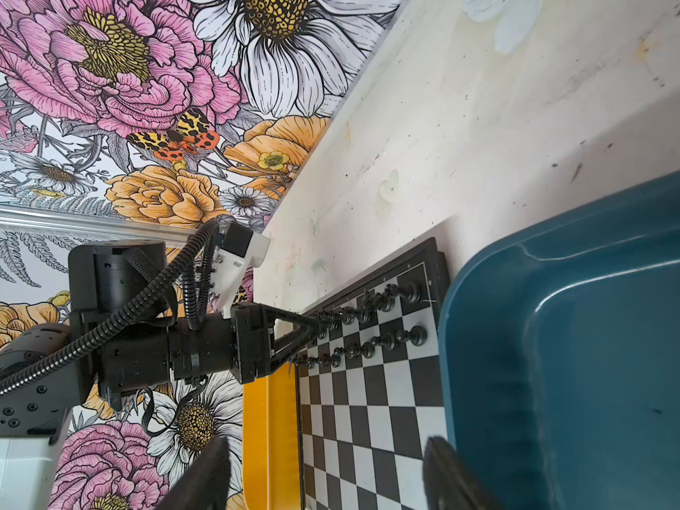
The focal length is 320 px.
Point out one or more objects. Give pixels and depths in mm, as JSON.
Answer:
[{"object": "blue tray", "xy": [615, 366], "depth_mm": 165}]

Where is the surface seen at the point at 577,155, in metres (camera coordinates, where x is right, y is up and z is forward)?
(0.141, 0.055, 0.199)

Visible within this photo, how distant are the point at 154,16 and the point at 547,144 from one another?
17.33 inches

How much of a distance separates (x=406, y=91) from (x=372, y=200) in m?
0.112

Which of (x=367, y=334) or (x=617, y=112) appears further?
(x=367, y=334)

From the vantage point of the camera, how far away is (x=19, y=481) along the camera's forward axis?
0.226 metres

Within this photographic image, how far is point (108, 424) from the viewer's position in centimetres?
65.1

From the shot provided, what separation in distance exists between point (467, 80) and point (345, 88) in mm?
268

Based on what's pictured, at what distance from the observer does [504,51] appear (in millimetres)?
251

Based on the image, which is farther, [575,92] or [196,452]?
[196,452]

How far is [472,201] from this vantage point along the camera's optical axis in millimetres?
260

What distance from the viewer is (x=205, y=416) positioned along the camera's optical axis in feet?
2.442

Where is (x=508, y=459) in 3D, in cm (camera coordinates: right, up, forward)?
(9.6, -11.0, 17.9)

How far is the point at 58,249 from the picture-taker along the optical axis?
2.352ft

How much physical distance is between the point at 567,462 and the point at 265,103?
53.3cm

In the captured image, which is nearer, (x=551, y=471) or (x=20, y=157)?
(x=551, y=471)

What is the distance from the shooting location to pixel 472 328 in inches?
7.43

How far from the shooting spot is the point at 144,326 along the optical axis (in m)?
0.277
